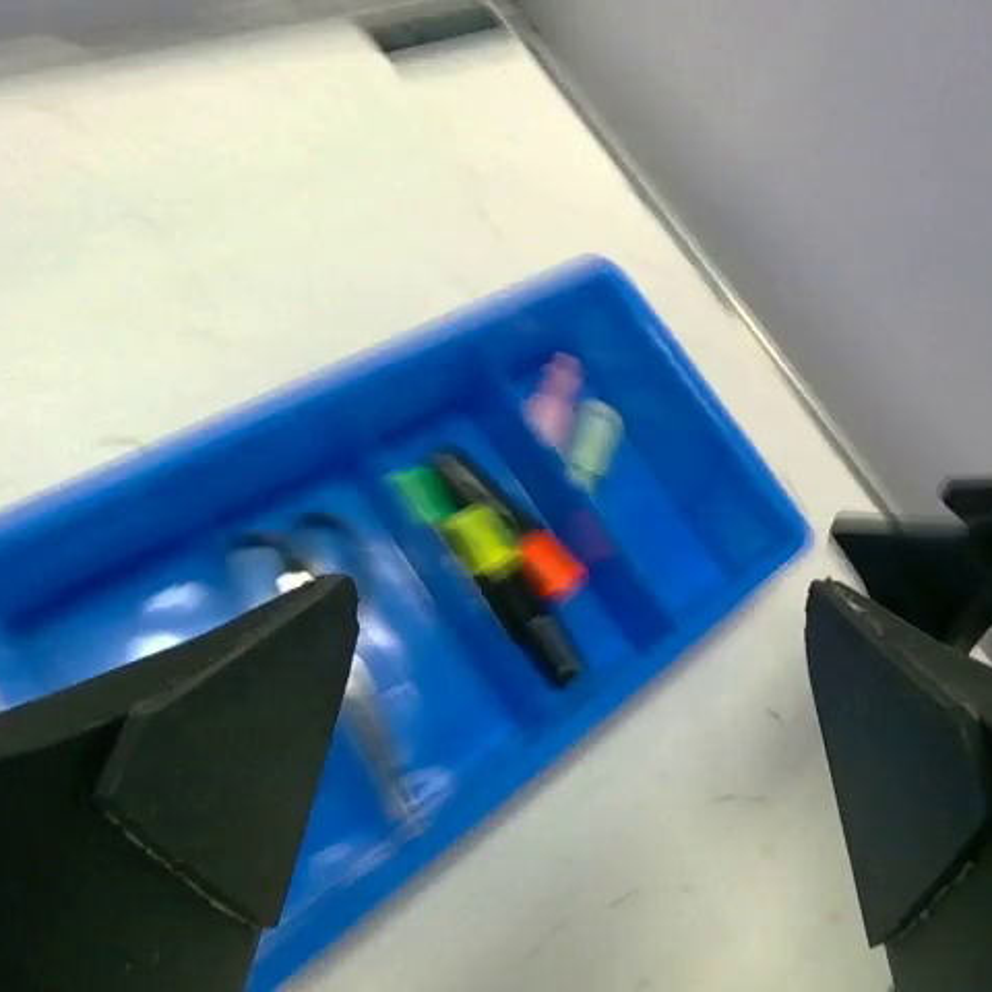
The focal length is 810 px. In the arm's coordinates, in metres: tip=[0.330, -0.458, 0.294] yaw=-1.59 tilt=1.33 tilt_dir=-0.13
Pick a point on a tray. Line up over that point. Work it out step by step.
Tray: at (110, 569)
Going straight down, the gripper lands at: (360, 756)
Error right in the image ≈ -0.120 m
Error up in the image ≈ 0.074 m
Image right, in the arm's axes = (cos(yaw), sin(yaw)) = (cos(-1.59), sin(-1.59)) = (-0.019, -1.000)
Image up, in the arm's axes = (-sin(yaw), cos(yaw)) = (1.000, -0.019)
Move = error right × image right + error up × image up = -0.120 × (-0.019, -1.000) + 0.074 × (1.000, -0.019) = (0.076, 0.119) m
Goal = tip + move = (0.330, -0.458) + (0.076, 0.119) = (0.406, -0.339) m
Length of the move = √(0.076² + 0.119²) = 0.141 m
Lined up before moving (within 0.02 m)? 0.141 ≥ 0.02, so no
